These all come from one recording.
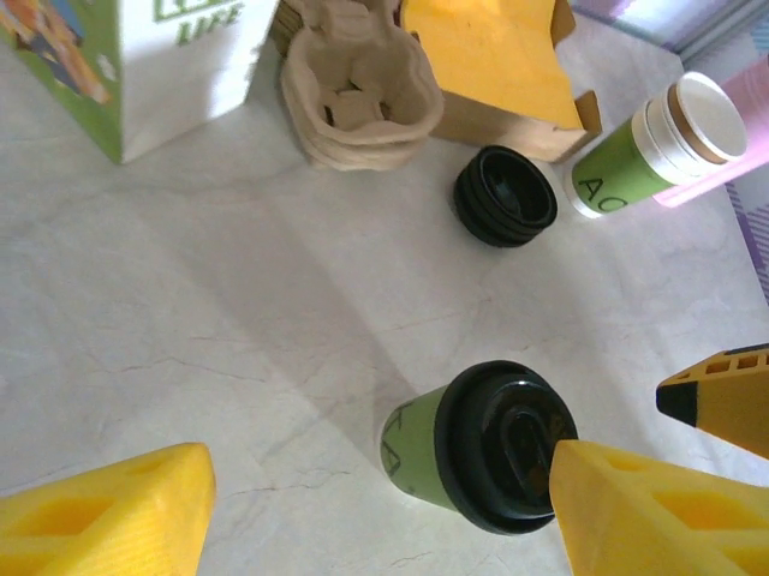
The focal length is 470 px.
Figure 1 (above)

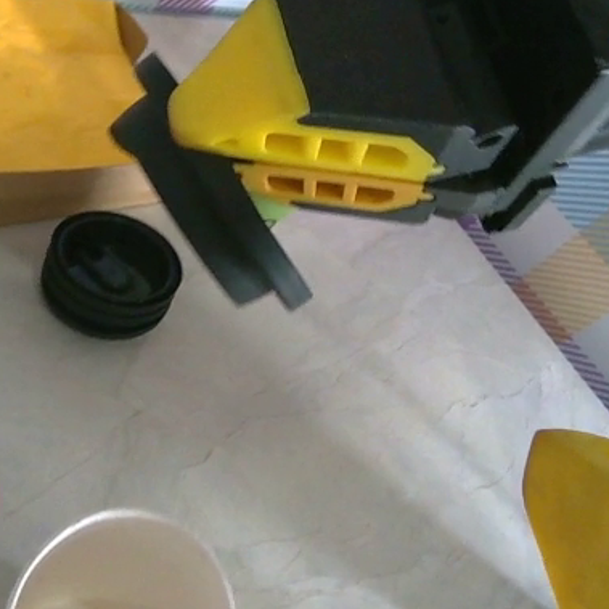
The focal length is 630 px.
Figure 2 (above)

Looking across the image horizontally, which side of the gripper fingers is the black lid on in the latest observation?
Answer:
left
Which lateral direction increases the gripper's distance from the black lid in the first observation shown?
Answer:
left
